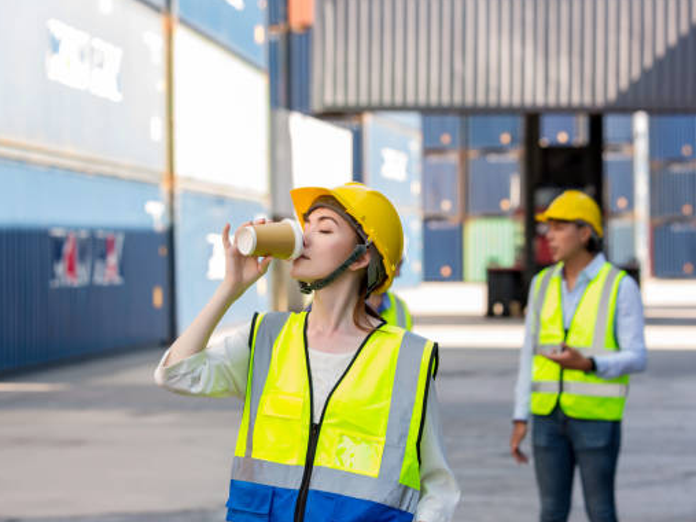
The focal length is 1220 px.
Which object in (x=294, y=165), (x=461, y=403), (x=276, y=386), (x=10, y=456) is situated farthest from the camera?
(x=294, y=165)

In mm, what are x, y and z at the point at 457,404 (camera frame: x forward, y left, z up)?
(13687, -1236, -1614)

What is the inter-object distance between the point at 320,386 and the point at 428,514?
42 centimetres

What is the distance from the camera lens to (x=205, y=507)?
8048 mm

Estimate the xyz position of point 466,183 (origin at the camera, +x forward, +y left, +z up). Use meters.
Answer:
(52.56, -5.10, 3.35)

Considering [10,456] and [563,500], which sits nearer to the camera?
[563,500]

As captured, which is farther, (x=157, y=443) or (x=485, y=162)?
(x=485, y=162)

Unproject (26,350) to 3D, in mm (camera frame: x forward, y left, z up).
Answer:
(16595, 4397, -1231)

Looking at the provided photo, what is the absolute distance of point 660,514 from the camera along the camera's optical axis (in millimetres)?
7897

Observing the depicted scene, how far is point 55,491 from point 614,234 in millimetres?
44654

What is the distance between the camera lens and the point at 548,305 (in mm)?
5598

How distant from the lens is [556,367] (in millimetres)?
5527

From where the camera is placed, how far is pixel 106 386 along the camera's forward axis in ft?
50.9

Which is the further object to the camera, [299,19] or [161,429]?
[299,19]

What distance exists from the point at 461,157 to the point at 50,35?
121 feet

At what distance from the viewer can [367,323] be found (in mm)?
3137

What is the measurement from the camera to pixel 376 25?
2521 cm

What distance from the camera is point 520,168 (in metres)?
51.6

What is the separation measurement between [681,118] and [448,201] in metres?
11.2

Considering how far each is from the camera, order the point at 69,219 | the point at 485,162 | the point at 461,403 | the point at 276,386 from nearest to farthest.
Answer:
the point at 276,386, the point at 461,403, the point at 69,219, the point at 485,162

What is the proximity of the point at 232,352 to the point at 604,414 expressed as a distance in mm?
2703

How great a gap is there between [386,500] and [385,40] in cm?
2284

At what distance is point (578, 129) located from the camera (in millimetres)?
50550
